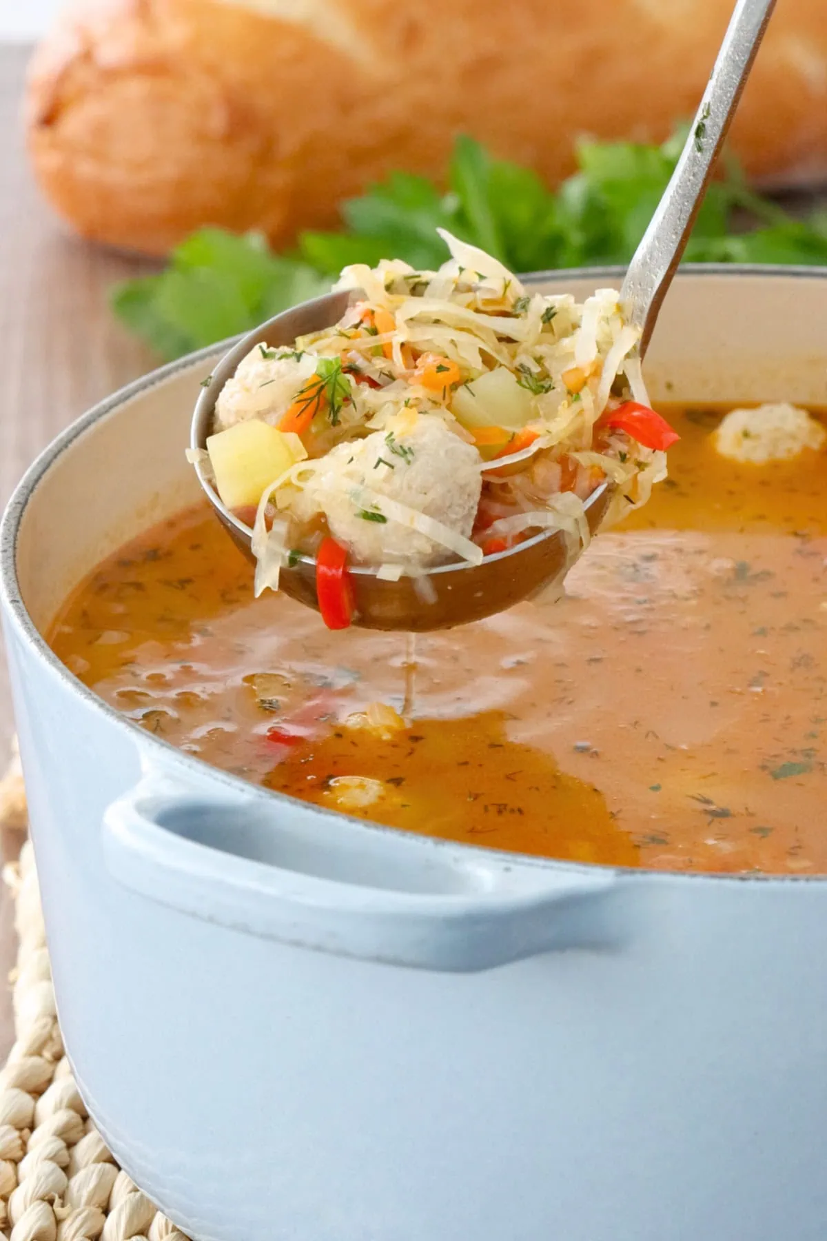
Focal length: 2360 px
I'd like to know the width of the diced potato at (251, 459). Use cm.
1.6 centimeters

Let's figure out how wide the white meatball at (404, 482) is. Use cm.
3.6 centimeters

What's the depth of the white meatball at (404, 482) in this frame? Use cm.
50.0 centimeters

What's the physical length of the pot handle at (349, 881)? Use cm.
9.2 centimeters

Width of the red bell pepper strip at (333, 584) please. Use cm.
0.7 centimeters

